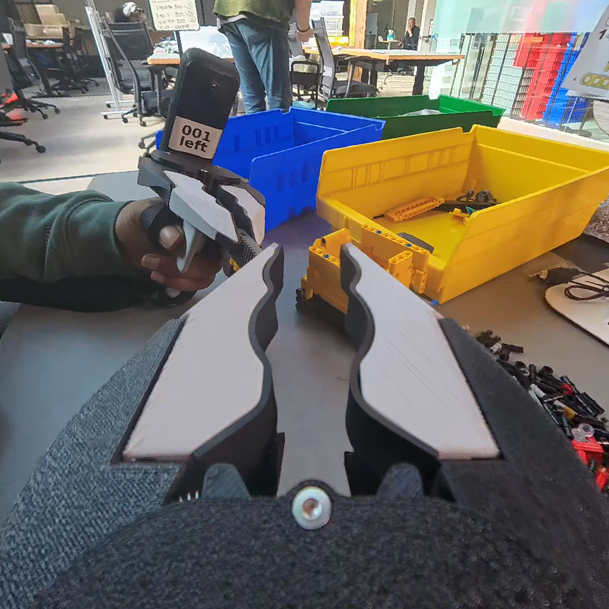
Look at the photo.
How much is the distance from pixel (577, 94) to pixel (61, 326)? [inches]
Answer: 20.3 inches
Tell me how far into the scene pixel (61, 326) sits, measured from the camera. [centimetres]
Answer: 32.6 centimetres
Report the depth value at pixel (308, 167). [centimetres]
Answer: 45.3 centimetres
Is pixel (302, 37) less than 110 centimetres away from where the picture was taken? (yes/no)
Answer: No
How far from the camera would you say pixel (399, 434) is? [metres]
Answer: 0.067 metres
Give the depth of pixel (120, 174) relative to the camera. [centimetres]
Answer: 65.5 centimetres
